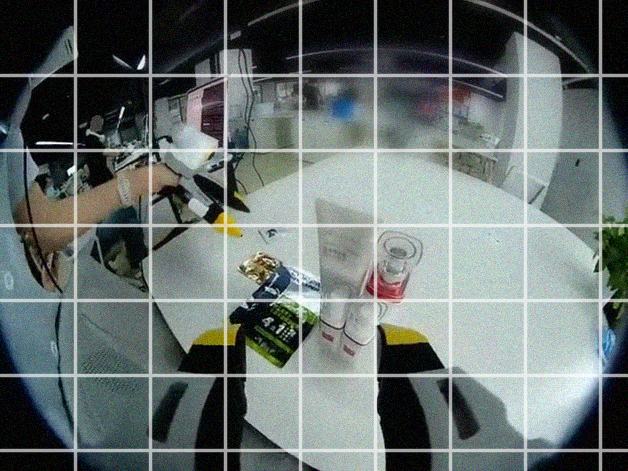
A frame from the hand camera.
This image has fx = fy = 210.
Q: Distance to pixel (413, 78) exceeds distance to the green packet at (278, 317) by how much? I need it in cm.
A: 360.8 cm
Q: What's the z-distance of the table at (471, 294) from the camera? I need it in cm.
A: 27.8 cm
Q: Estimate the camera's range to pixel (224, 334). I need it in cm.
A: 8.9 cm
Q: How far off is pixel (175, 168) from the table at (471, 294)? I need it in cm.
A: 53.5 cm
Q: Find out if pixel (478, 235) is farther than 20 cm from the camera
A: yes
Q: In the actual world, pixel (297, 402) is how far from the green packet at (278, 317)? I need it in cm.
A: 12.6 cm
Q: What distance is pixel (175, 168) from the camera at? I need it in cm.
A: 25.1 cm
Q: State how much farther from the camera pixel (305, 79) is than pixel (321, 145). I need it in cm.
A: 189.0 cm
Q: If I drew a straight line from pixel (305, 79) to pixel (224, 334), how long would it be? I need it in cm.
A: 629.2 cm
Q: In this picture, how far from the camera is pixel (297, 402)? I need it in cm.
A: 18.1 cm
